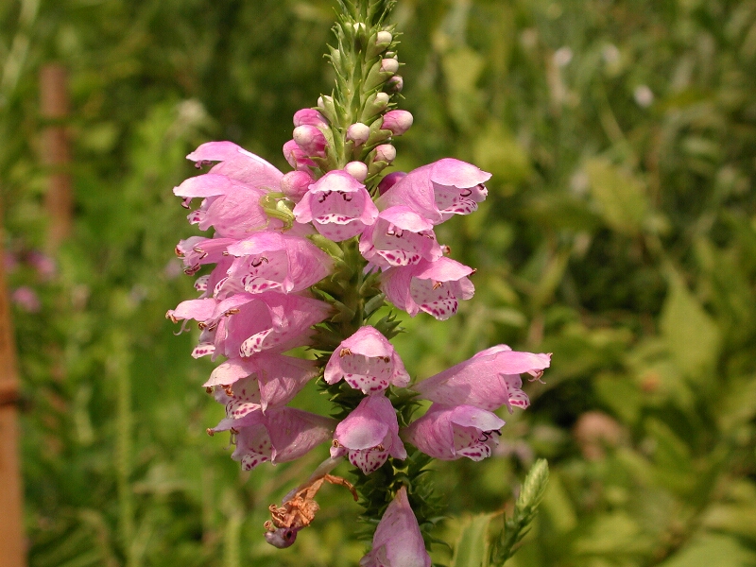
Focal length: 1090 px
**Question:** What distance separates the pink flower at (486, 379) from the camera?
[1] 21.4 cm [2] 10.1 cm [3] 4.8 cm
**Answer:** [1]

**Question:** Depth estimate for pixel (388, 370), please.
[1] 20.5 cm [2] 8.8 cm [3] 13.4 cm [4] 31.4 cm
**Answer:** [1]

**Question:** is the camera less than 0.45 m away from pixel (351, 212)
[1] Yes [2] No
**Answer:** [1]

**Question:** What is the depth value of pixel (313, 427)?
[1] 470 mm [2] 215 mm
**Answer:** [2]

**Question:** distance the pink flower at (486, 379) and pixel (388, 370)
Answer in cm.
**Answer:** 2.1 cm

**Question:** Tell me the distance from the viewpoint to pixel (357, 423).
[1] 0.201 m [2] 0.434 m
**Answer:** [1]

